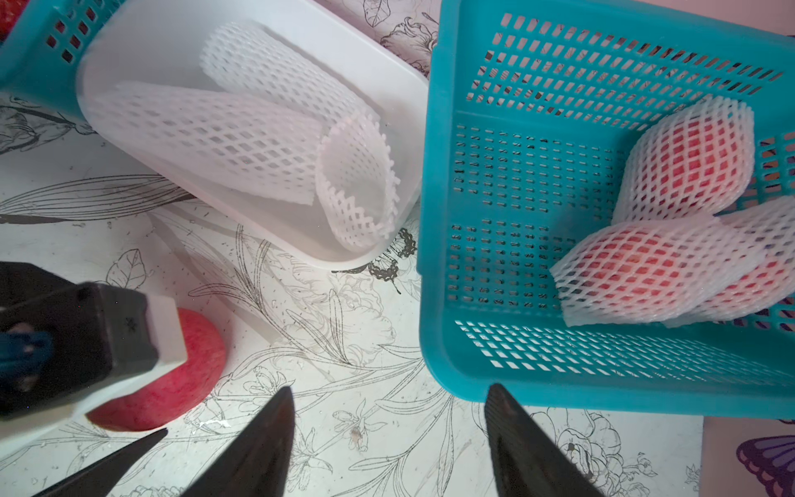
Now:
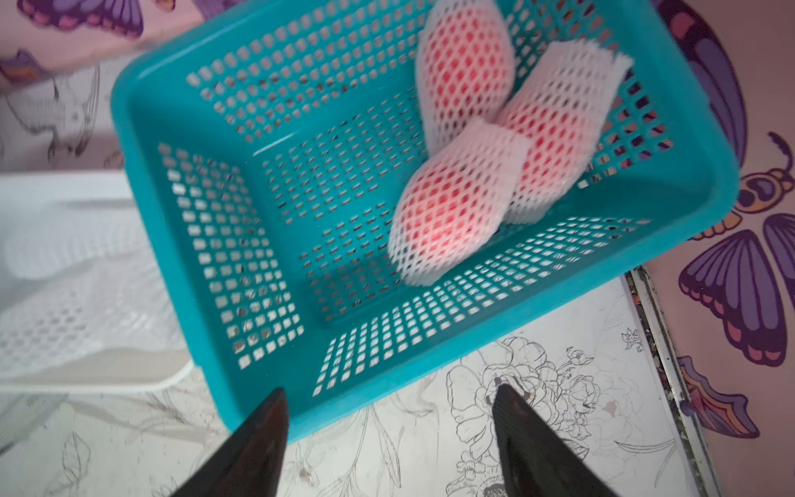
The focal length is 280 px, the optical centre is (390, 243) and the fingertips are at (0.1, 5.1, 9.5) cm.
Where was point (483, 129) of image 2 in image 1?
[725, 228]
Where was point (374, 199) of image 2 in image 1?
[540, 219]
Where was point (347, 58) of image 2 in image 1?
[585, 91]
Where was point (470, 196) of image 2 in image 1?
[694, 275]
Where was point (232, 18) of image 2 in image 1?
out of view
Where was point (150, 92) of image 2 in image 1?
[474, 4]
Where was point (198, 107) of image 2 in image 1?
[481, 43]
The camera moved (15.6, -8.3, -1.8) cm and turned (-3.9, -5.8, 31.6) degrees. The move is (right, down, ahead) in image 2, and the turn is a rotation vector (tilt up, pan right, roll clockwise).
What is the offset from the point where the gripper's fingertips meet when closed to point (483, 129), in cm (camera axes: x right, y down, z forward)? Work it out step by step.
Match in image 1: (725, 228)
Lens distortion: small
Without the rotation = (725, 228) rotated by (3.9, 5.8, -31.6) degrees = (738, -6)
Shift in x = 738 - 483 = 255 px
Pixels from centre = 738 - 390 = 348 px
Depth = (focal length × move right - pixels from centre × move ahead) / shift = (280 × 15.6 - 348 × (-1.8)) / 255 = (4368 - (-626.4)) / 255 = 4994.4 / 255 = 19.6 cm
Right of the camera ≈ 6.5 cm
Down from the camera ≈ -7.4 cm
Offset = (right, down, depth) - fingertips = (6.5, -7.4, 19.6) - (0.1, 5.1, 9.5) = (6.4, -12.5, 10.1) cm
Is that point where the fingertips would close? no
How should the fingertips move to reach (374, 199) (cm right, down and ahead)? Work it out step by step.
Match in image 1: (540, 219)
Lens distortion: small
Without the rotation = (540, 219) rotated by (3.9, 5.8, -31.6) degrees = (537, 109)
Shift in x = 537 - 374 = 163 px
Pixels from centre = 537 - 390 = 147 px
Depth = (focal length × move right - pixels from centre × move ahead) / shift = (280 × 15.6 - 147 × (-1.8)) / 163 = (4368 - (-264.6)) / 163 = 4632.6 / 163 = 28.4 cm
Right of the camera ≈ -1.7 cm
Down from the camera ≈ -4.2 cm
Offset = (right, down, depth) - fingertips = (-1.7, -4.2, 28.4) - (0.1, 5.1, 9.5) = (-1.8, -9.3, 18.9) cm
Is that point where the fingertips would close? no
